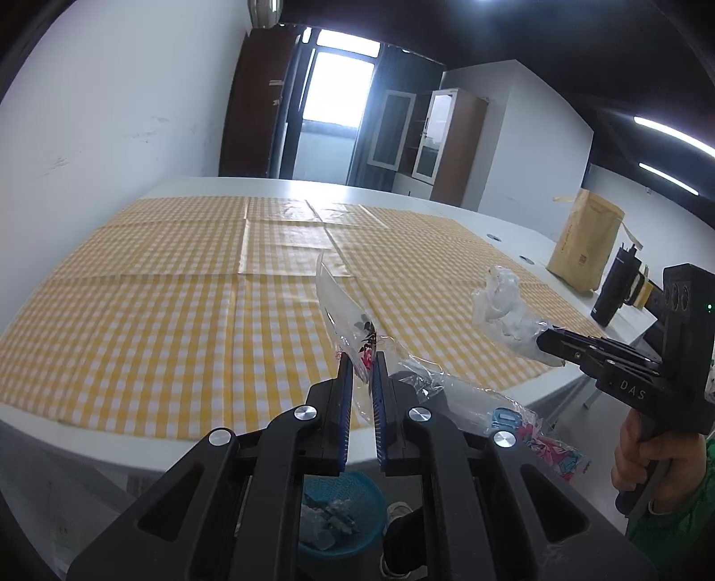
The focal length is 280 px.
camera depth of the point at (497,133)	2.11 meters
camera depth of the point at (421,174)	2.71 meters
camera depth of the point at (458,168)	2.48 meters
